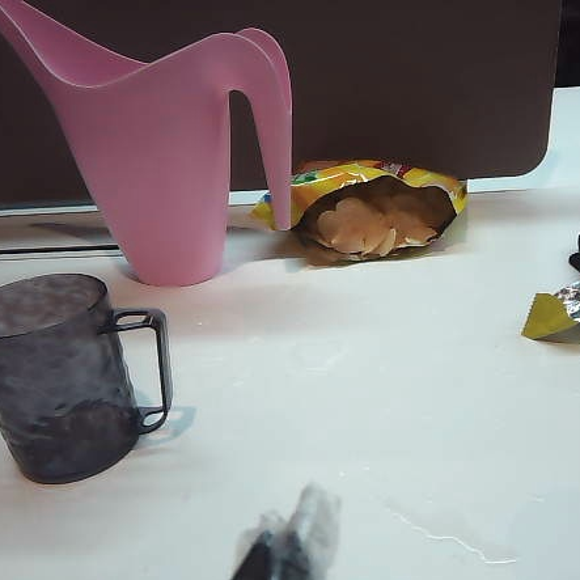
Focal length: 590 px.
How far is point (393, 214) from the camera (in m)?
0.611
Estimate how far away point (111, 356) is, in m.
0.333
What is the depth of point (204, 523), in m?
0.307
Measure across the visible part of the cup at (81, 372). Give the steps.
Physical size ≈ 11.9 cm
Edges: (38, 276), (120, 460)
Apparent size = sqrt((120 - 38)^2 + (460 - 276)^2) = 201 px
